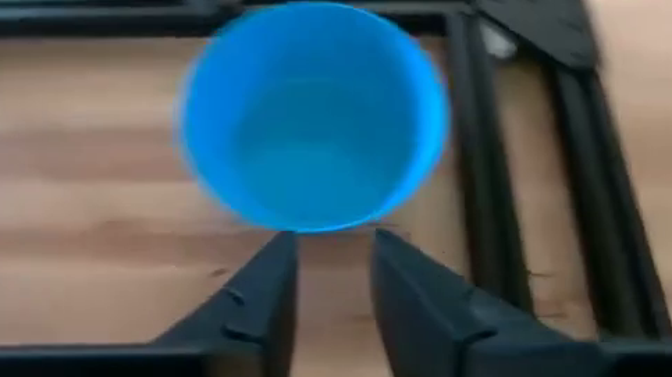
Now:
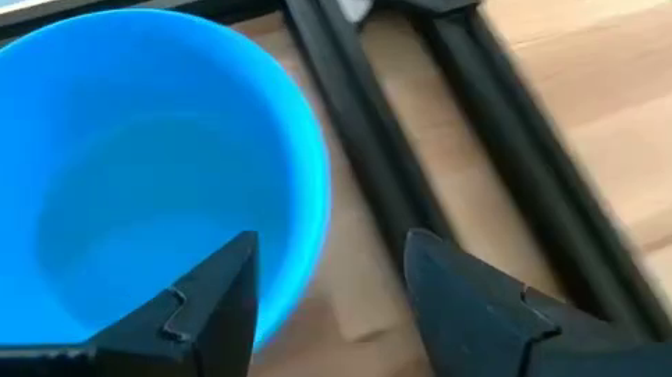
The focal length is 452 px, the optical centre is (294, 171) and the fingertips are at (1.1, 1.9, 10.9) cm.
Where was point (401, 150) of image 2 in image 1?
[498, 156]
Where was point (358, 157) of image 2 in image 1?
[467, 153]
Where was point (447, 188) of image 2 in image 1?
[524, 194]
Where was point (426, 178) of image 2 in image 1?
[510, 181]
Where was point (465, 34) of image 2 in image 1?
[581, 88]
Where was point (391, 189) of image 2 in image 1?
[481, 178]
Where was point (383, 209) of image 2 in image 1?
[472, 190]
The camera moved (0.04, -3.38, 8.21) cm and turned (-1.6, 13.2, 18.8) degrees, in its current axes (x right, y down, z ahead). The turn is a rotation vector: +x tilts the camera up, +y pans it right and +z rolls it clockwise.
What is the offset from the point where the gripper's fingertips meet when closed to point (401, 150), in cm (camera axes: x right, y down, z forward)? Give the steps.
Same point in image 1: (498, 156)
Lens distortion: small
Corrected for the turn = (498, 156) rotated by (1.6, -13.2, -18.8) degrees = (368, 101)
Shift in y = 101 - 150 = -49 px
Pixels from centre = 101 - 171 = -70 px
Depth = (focal length * move down - pixels from centre * move ahead) / shift = (452 * (-3.38) - (-70) * 8.21) / (-49) = (-1527.76 - (-574.7)) / (-49) = -953.06 / (-49) = 19.5 cm
Right of the camera = (x - centre x) * depth / focal length = (401 - 294) * 19.5 / 452 = 4.6 cm
Down from the camera = (y - centre y) * depth / focal length = (150 - 171) * 19.5 / 452 = -0.9 cm
From the fingertips = (right, down, depth) - fingertips = (4.6, -0.9, 19.5) - (1.1, 1.9, 10.9) = (3.5, -2.8, 8.6) cm
Between the fingers? no
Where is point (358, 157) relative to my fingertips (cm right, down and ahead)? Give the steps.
Same point in image 1: (467, 153)
Lens distortion: small
Corrected for the turn = (467, 153) rotated by (1.6, -13.2, -18.8) degrees = (342, 106)
Shift in y = 106 - 157 = -51 px
Pixels from centre = 106 - 171 = -65 px
Depth = (focal length * move down - pixels from centre * move ahead) / shift = (452 * (-3.38) - (-65) * 8.21) / (-51) = (-1527.76 - (-533.65)) / (-51) = -994.11 / (-51) = 19.5 cm
Right of the camera = (x - centre x) * depth / focal length = (358 - 294) * 19.5 / 452 = 2.8 cm
Down from the camera = (y - centre y) * depth / focal length = (157 - 171) * 19.5 / 452 = -0.6 cm
From the fingertips = (right, down, depth) - fingertips = (2.8, -0.6, 19.5) - (1.1, 1.9, 10.9) = (1.7, -2.5, 8.6) cm
Between the fingers? no
